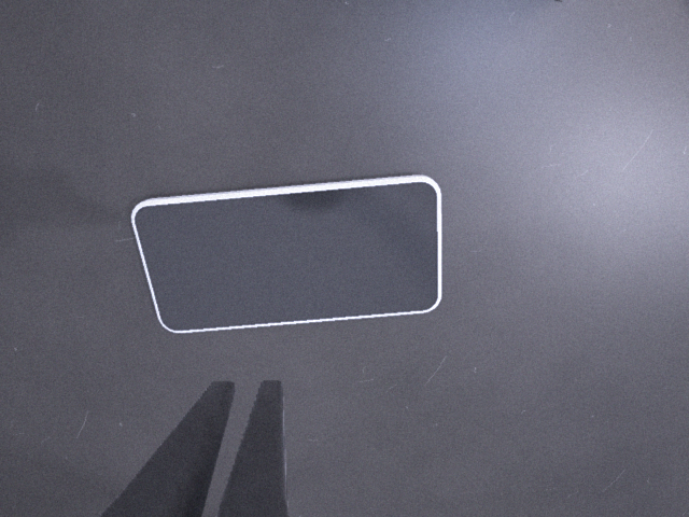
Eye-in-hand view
need to line up on pixel (238,396), how much each way
In mm, please. No need to be exact. Number only. Positive means right and up.
(-35, -94)

Along the approach direction, how far is the phone located at (293,253) past the fingertips in mm? No need to be exact. Number only.
103

What's the gripper-frame vertical offset between the gripper's line and pixel (127,457) in mm? No need to be exact. Number only. Count up as positive.
-139

How far must the end effector move forward until its tips are level with pixel (447,135) in mm? No need to be exact. Number only.
112

Give me the side offset to pixel (447,135), measured from the fingertips. In mm, please. No need to be exact. Number only. Positive means right.
+76

how much do we shift the wrist sideways to center the fingers on the phone located at (293,253)
In mm, please. No need to be exact. Number only. Use signs: + is right.
+2

Is pixel (127,457) on the left or right of the gripper as seen in the photo?
left

